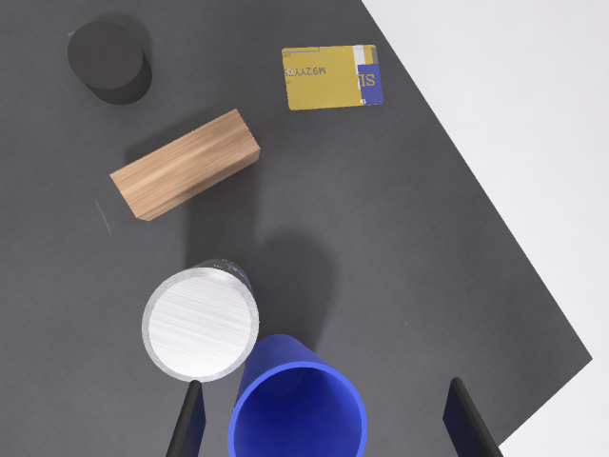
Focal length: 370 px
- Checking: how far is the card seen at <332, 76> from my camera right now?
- 32.6 cm
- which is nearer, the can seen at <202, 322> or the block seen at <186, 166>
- The can
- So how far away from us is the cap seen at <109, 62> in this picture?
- 26.6 cm
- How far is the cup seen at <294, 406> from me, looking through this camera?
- 28.4 cm
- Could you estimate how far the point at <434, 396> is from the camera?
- 33.0 cm
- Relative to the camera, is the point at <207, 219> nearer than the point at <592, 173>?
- Yep
